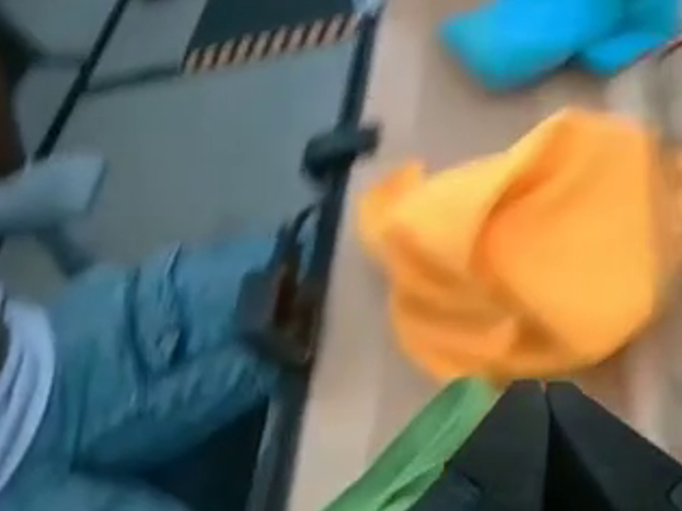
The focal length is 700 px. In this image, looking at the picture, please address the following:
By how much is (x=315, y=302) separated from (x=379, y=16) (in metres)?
0.28

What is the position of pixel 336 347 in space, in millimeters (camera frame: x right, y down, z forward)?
(0, 55, 421)

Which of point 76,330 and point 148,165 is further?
point 148,165

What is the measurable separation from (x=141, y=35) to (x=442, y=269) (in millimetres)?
2526

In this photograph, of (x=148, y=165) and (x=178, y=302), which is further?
(x=148, y=165)

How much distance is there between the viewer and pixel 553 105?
1.477 feet

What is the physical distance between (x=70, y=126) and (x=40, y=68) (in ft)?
1.63

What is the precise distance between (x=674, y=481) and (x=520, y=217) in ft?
0.90

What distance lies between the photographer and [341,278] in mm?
451

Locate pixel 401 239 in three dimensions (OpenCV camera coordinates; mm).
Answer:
(31, -8, 342)

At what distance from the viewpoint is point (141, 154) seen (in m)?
2.18

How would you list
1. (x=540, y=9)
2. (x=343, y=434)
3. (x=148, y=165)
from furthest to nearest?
(x=148, y=165), (x=540, y=9), (x=343, y=434)

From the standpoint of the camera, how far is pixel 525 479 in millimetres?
68

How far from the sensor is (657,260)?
1.008 ft

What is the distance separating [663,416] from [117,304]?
1.227ft

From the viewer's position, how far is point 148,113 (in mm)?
2299

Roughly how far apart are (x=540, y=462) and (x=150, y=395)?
0.45 m

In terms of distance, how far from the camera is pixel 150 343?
50.2 cm

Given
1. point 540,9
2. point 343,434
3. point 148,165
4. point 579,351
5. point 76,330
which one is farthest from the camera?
point 148,165

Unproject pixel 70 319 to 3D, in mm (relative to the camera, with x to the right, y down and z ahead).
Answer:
(-186, 46, 541)

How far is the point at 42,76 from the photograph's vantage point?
276.1 cm

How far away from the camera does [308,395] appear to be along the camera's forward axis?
1.350 ft

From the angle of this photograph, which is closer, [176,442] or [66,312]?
[176,442]
